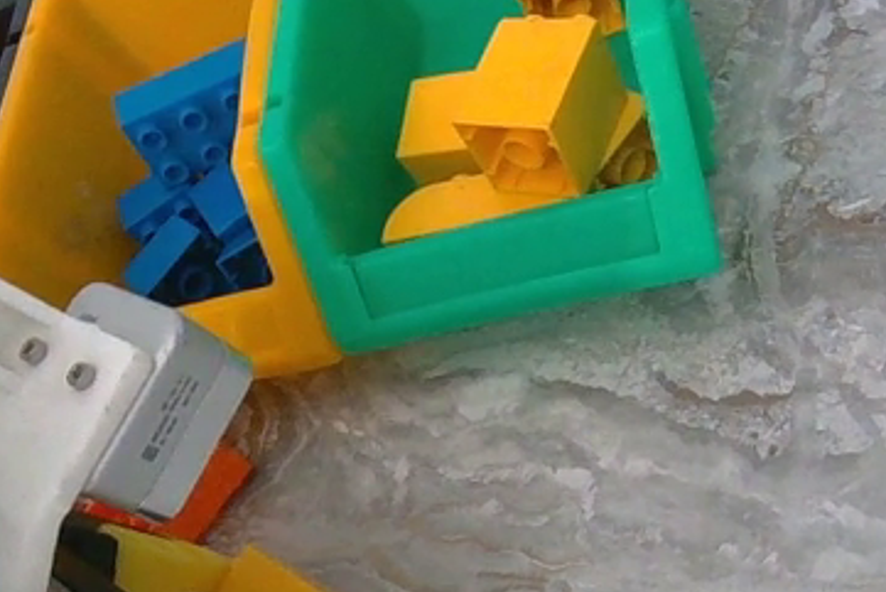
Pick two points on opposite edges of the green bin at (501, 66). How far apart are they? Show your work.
Physical size ~ 12.6 cm
Edge pixels: (266, 104), (693, 35)
Apparent size = sqrt((693 - 266)**2 + (104 - 35)**2) = 433 px
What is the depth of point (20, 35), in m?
0.366
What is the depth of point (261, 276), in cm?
32.9
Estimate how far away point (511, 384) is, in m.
0.307
